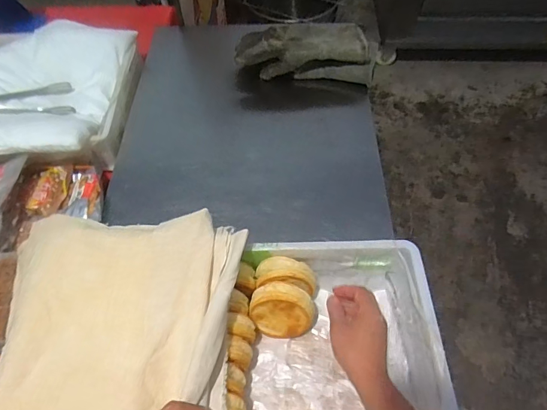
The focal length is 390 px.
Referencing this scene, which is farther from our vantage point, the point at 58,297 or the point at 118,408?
the point at 58,297

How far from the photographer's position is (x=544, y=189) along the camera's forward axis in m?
1.782

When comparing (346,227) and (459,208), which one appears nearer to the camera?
(346,227)

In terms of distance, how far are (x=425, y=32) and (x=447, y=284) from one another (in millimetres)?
1371

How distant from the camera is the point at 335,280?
26.91 inches

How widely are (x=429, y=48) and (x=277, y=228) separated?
1839 millimetres

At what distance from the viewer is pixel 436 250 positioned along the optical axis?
5.503 feet

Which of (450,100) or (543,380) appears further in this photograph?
(450,100)

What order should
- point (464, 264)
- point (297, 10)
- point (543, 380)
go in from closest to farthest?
point (543, 380), point (464, 264), point (297, 10)

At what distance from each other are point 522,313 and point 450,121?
1014 millimetres

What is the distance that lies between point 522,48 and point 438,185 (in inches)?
40.59

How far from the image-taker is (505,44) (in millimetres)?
2172

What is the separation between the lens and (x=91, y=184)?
85.7 centimetres

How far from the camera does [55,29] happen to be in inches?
41.30

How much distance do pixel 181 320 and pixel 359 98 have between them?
27.03 inches

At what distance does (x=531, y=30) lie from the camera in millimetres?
2107

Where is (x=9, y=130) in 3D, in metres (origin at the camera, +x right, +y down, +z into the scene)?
(-0.592, -0.167, 0.875)

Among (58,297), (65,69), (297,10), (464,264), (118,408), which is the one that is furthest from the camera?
(297,10)

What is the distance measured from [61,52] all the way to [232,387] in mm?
950

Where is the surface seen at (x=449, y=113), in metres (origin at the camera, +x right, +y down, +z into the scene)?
(0.924, -0.482, 2.075)

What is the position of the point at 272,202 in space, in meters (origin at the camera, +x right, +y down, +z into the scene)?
(-0.002, -0.005, 0.876)

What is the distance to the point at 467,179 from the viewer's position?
1.862 metres

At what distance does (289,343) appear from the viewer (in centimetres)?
65.5
